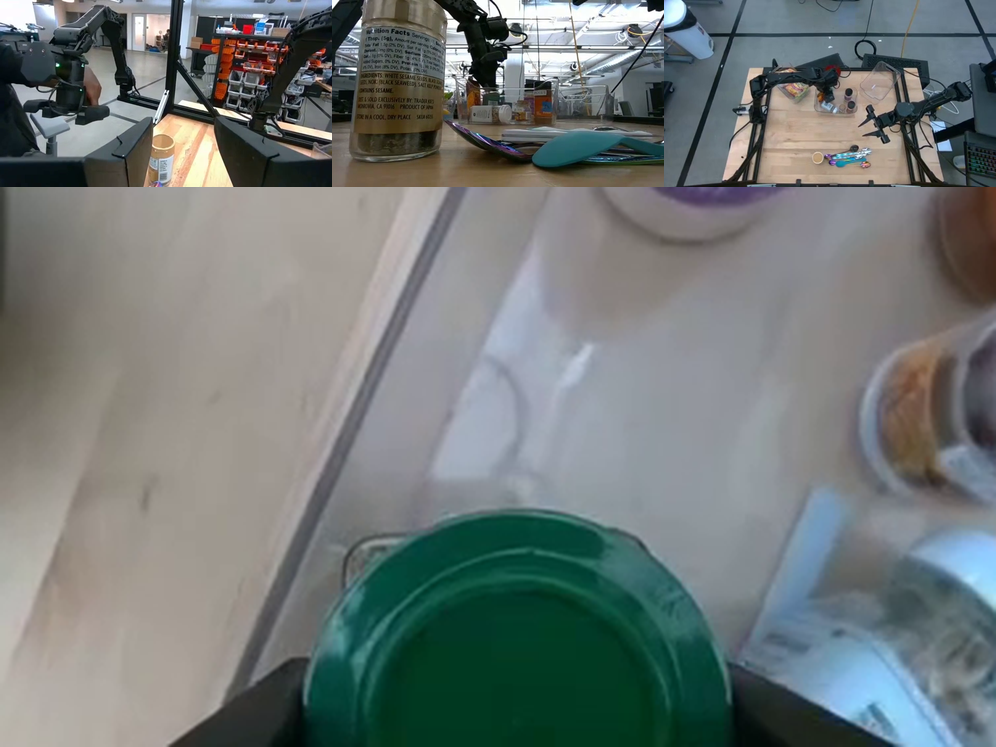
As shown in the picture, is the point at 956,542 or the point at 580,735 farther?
the point at 956,542

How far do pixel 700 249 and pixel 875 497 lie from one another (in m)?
0.069

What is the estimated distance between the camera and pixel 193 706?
0.624 feet

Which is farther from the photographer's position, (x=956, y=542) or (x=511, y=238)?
(x=511, y=238)

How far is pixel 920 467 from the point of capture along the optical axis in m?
0.186

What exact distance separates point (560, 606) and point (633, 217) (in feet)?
0.445

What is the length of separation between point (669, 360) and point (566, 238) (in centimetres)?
3.6

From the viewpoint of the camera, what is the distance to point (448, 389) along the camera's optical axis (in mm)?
198

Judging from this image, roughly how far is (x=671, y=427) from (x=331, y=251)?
88mm

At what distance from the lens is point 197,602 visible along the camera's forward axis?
192 millimetres

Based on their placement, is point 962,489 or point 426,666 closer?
point 426,666

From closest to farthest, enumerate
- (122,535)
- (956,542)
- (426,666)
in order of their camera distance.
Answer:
(426,666) < (956,542) < (122,535)

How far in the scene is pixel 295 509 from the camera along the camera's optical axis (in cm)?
19.4

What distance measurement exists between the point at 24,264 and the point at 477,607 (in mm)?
165

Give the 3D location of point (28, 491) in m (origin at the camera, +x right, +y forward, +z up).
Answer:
(-0.110, 0.190, -0.006)

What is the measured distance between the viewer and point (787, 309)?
20.4 cm

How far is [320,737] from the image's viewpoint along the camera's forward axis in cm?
8.3

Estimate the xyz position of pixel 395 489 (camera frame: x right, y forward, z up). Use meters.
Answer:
(-0.024, 0.196, -0.005)

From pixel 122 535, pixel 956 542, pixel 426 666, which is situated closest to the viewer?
pixel 426 666

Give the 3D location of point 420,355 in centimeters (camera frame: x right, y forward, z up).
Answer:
(-1.8, 19.8, 2.5)

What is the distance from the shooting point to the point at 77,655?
0.189m

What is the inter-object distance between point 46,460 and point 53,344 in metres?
0.027

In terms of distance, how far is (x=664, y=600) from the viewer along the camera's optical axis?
3.38 inches
